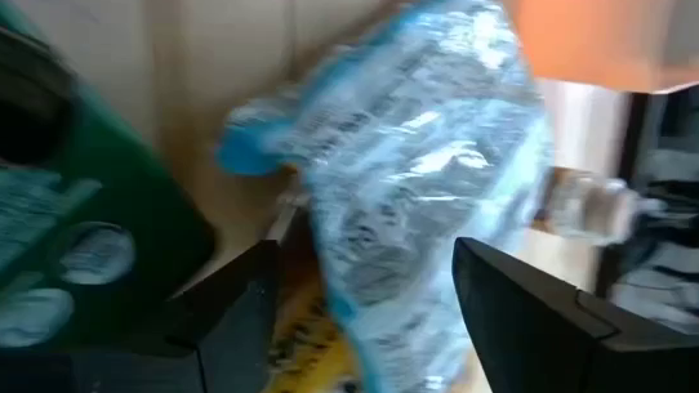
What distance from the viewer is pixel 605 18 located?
0.188 meters

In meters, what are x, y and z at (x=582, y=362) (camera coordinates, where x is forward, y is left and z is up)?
(0.065, -0.035, -0.025)

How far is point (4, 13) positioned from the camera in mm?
68

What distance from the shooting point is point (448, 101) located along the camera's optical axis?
0.133 metres

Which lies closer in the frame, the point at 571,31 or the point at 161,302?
the point at 161,302

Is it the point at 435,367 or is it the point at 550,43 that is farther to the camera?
the point at 550,43

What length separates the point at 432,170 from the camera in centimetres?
12.6

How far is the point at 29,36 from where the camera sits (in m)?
0.071

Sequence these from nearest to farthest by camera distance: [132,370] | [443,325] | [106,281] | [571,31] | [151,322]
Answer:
[132,370]
[151,322]
[106,281]
[443,325]
[571,31]

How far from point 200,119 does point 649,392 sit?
119mm

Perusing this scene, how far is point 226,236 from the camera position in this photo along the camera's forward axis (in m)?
0.138

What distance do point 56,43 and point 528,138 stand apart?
0.490ft

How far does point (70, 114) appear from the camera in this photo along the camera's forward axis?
0.251ft

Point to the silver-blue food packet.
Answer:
(422, 220)

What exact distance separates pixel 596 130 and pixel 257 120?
0.347 meters

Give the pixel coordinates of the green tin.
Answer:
(35, 271)

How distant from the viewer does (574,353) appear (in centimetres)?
6.7

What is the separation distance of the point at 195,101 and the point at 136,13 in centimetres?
2.7

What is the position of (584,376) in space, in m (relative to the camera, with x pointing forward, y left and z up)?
(0.065, -0.035, -0.027)
